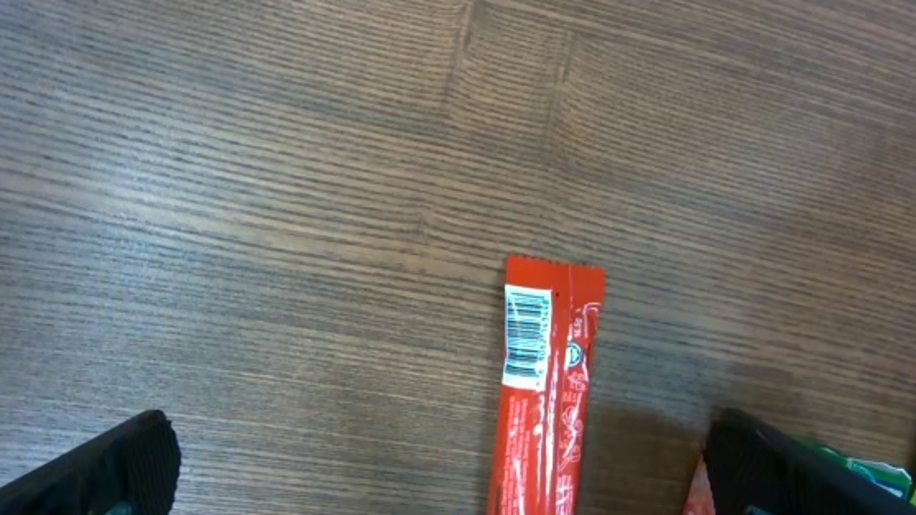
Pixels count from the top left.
Input: What forward distance along the gripper's pointing direction separates the fingertips from the red stick pack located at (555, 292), in cm? No need to be exact. Answer in JSON.
Output: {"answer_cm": 8}
Input: Is the red stick pack leftwards compared to the claw? Answer in JSON.
Output: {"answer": false}
